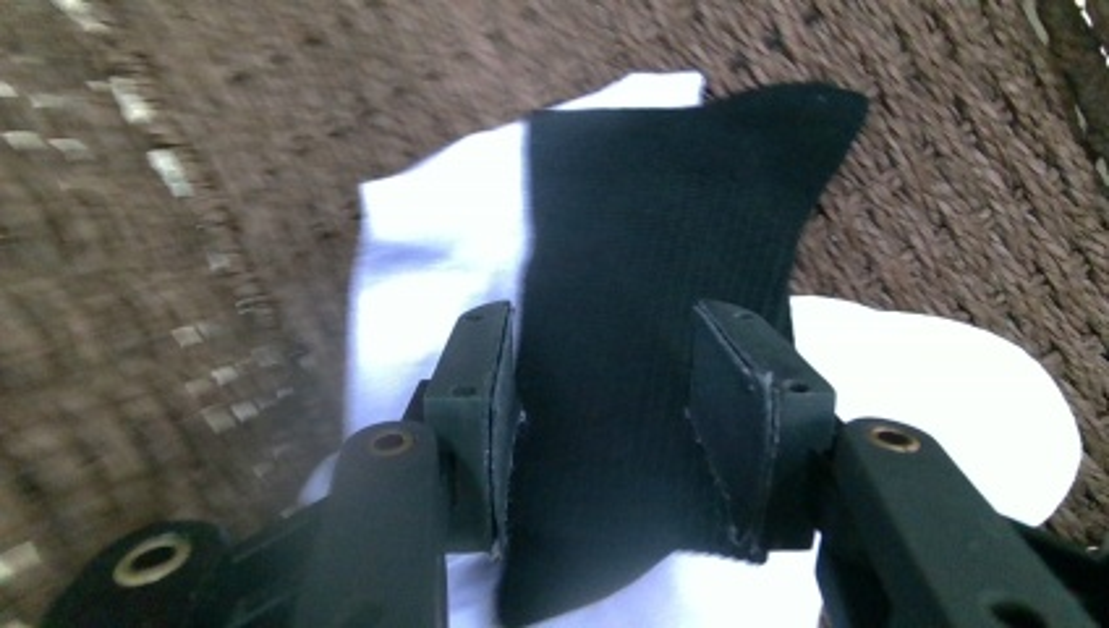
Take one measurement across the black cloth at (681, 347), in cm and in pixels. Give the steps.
True size ~ 12.2 cm
Edge pixels: (667, 553), (698, 109)
Size in the image = sqrt((698 - 667)**2 + (553 - 109)**2) = 445 px
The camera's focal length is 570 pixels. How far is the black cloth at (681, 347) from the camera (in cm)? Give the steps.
Depth = focal length * true size / size in the image = 570 * 12.2 / 445 = 15.6 cm
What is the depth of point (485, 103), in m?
0.168
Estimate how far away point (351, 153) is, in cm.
17.0
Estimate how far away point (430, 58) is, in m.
0.166
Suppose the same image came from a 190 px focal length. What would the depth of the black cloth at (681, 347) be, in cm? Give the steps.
Depth = focal length * true size / size in the image = 190 * 12.2 / 445 = 5.2 cm
